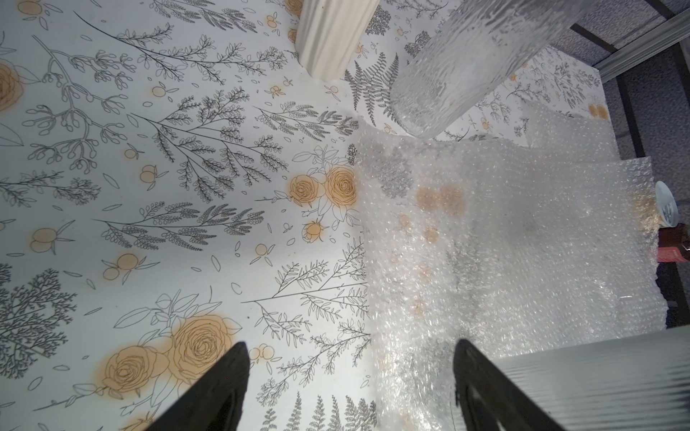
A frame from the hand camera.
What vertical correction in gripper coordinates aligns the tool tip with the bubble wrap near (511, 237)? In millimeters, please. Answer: 86 millimeters down.
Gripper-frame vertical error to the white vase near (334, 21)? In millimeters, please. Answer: 130 millimeters up.
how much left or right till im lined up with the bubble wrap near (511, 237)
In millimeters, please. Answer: 221 millimeters to the right.
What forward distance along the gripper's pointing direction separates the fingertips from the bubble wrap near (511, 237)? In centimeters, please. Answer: 21.7 centimeters.
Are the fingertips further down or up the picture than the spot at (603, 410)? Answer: Up.
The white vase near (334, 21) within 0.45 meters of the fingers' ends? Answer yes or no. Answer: Yes.
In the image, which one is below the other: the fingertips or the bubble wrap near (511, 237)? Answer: The fingertips.
